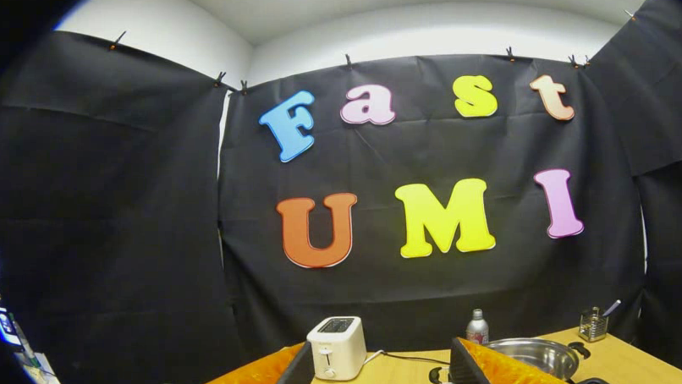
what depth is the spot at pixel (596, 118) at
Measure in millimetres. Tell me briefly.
817 millimeters from the camera.

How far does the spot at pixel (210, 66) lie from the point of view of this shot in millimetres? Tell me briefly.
I'd estimate 1673 millimeters.

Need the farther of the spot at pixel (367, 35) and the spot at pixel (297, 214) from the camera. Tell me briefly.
Probably the spot at pixel (367, 35).

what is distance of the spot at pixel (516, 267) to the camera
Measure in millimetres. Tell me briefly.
Close to 777 millimeters.

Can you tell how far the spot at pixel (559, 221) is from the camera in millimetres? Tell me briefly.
I'd estimate 764 millimeters.

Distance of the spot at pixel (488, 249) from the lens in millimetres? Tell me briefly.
Roughly 843 millimeters.

